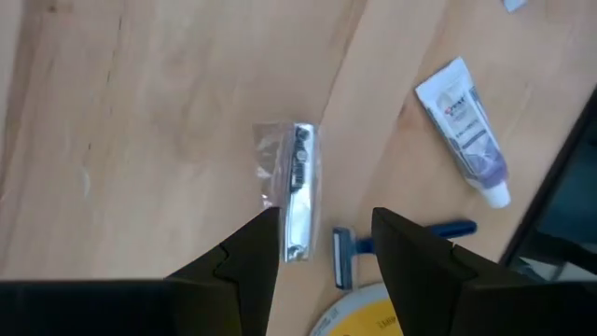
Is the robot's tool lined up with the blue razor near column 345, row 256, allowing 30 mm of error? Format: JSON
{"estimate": false}

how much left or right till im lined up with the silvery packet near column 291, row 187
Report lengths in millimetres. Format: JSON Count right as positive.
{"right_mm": -15}

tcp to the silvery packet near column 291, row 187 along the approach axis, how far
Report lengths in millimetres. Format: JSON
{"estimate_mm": 53}

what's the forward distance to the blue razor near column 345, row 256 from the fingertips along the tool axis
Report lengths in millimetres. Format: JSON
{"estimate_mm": 61}

